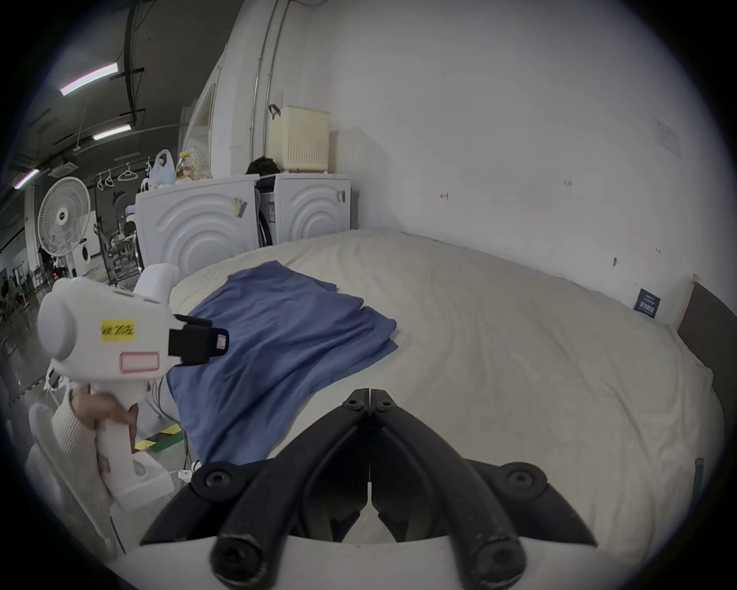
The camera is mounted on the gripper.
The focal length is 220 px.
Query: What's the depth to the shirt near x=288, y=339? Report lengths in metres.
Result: By my estimate, the shirt near x=288, y=339 is 0.328 m from the camera.
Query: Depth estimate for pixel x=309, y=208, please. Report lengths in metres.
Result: From the viewpoint of this photo, pixel x=309, y=208 is 1.120 m away.
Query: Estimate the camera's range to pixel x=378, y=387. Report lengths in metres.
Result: Seen from the camera, pixel x=378, y=387 lies at a depth of 0.274 m.
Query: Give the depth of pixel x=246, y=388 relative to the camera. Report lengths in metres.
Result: The range from the camera to pixel x=246, y=388 is 0.248 m.
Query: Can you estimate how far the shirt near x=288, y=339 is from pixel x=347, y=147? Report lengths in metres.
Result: Measured in 3D, the distance from pixel x=347, y=147 to the shirt near x=288, y=339 is 1.556 m.
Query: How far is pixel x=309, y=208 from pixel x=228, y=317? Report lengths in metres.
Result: The distance of pixel x=309, y=208 from pixel x=228, y=317 is about 0.897 m.
